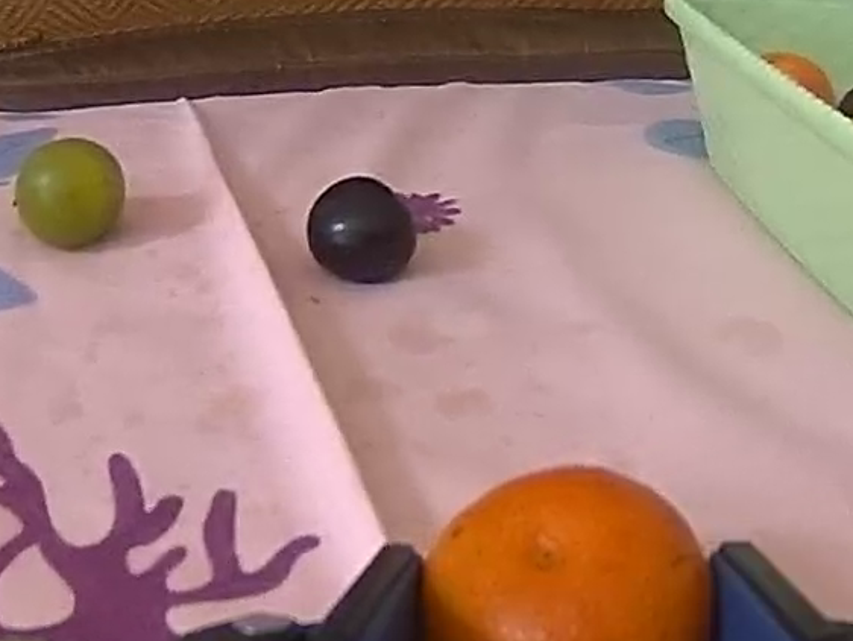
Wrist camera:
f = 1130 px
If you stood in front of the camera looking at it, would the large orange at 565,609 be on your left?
yes

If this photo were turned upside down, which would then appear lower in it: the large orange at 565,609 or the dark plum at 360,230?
the dark plum

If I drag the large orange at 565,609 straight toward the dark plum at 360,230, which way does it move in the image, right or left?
left

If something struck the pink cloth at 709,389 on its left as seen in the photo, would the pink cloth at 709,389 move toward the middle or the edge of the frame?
the edge

